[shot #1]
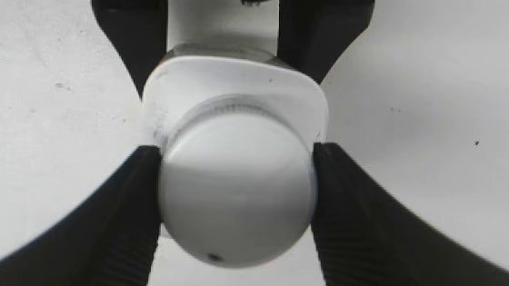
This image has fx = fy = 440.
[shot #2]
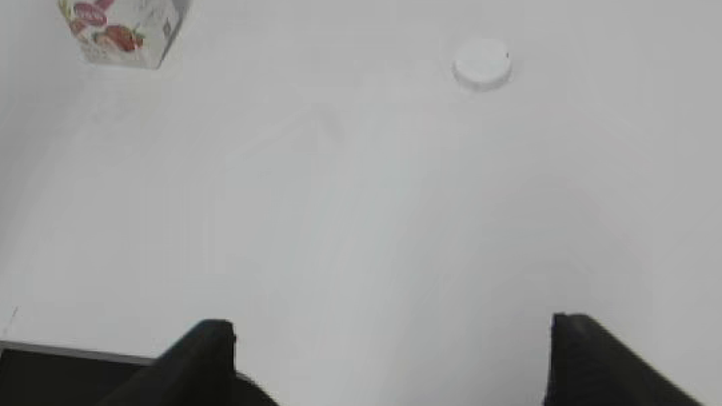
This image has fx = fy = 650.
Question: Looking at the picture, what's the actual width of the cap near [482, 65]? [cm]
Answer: 4.0

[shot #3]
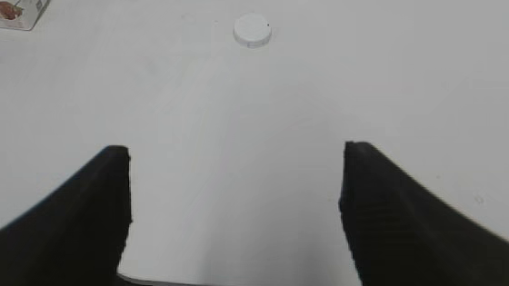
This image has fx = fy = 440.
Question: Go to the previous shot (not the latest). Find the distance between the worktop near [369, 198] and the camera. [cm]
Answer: 40.5

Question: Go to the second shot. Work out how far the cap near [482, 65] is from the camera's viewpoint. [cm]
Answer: 44.5

